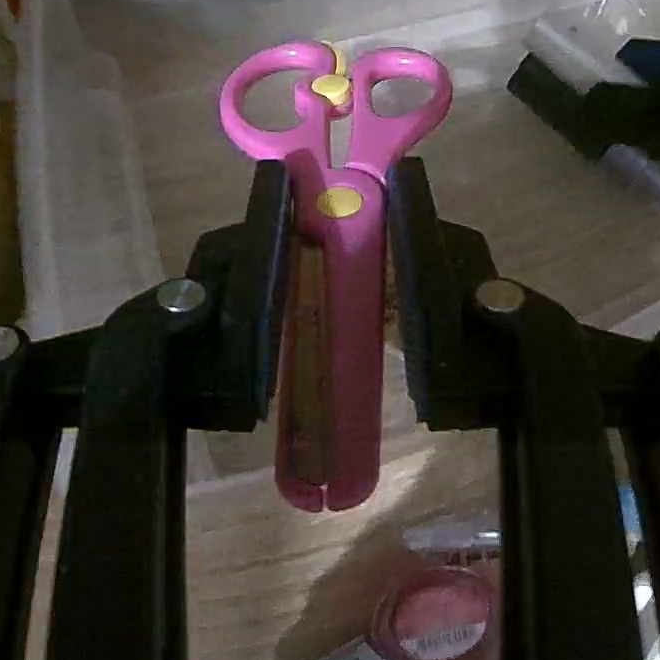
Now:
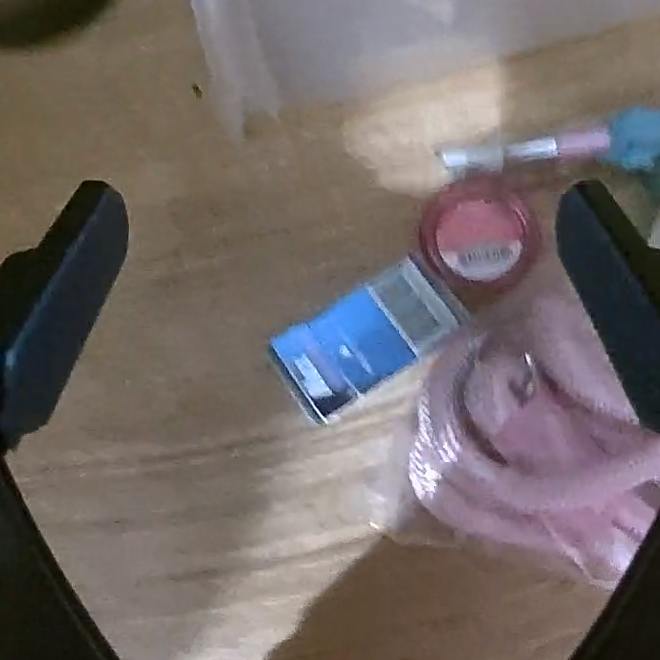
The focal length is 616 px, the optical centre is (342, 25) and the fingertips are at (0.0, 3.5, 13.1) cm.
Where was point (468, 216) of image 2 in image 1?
[430, 604]
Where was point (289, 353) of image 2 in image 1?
out of view
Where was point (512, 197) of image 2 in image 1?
[482, 573]
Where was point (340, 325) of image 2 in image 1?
out of view
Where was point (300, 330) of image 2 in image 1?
out of view
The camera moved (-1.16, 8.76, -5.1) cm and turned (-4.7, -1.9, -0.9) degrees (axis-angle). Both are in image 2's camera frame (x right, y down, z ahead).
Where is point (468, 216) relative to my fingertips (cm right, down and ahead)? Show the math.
In image 1: (430, 604)
Lens distortion: too large to triangulate
Estimated depth ≈ 16.8 cm
Right of the camera ≈ 3.6 cm
Down from the camera ≈ 5.5 cm
From the fingertips = (right, down, depth) - fingertips = (3.6, 5.5, 16.8) - (0.0, 3.5, 13.1) = (3.6, 2.0, 3.7) cm
Between the fingers? no
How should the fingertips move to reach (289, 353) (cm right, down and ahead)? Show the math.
In image 1: out of view, so can't triangulate
Estimated depth ≈ 14.5 cm
Right of the camera ≈ -1.4 cm
Down from the camera ≈ 8.6 cm
From the fingertips = (right, down, depth) - fingertips = (-1.4, 8.6, 14.5) - (0.0, 3.5, 13.1) = (-1.4, 5.1, 1.4) cm
Between the fingers? no
